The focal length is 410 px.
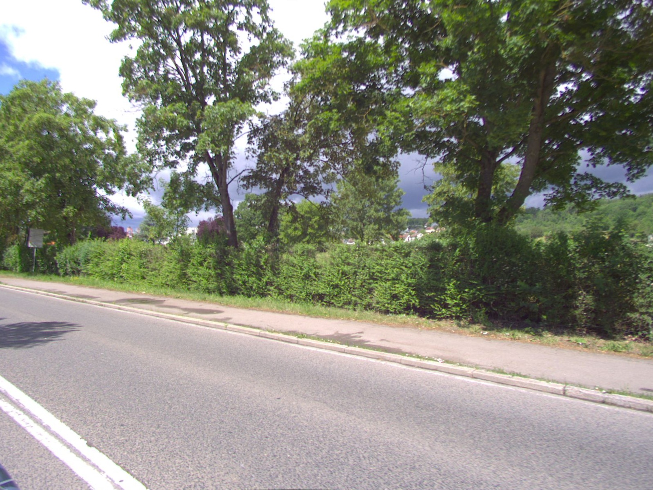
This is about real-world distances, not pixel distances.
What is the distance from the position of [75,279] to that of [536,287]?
20604mm

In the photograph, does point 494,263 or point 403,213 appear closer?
point 494,263

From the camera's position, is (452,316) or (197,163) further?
(197,163)

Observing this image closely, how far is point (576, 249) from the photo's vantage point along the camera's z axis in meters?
8.08

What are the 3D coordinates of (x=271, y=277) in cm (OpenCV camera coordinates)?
(-179, 100, 1303)

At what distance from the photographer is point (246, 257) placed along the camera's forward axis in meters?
13.7

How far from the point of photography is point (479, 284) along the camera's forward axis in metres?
9.11

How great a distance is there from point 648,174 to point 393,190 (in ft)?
150

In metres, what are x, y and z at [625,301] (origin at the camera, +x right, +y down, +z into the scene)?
(5.39, 0.98, 7.83)

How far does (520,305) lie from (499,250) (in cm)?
118

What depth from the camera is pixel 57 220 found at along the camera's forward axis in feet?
83.7

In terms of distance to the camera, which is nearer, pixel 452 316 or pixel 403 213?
pixel 452 316

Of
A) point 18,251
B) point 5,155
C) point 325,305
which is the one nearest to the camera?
point 325,305

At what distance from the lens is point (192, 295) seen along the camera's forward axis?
45.4 ft

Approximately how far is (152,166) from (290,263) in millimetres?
7796

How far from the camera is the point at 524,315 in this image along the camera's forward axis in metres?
8.96

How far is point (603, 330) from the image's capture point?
825 centimetres

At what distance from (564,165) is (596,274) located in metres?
4.70

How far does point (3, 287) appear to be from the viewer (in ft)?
61.4

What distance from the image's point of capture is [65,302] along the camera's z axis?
12614 mm

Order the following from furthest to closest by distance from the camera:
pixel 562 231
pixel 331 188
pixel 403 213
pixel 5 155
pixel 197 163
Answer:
pixel 403 213 > pixel 5 155 > pixel 331 188 > pixel 197 163 > pixel 562 231

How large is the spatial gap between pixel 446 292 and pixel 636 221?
3657mm

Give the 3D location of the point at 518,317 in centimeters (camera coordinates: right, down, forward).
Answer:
(398, 146, 881)
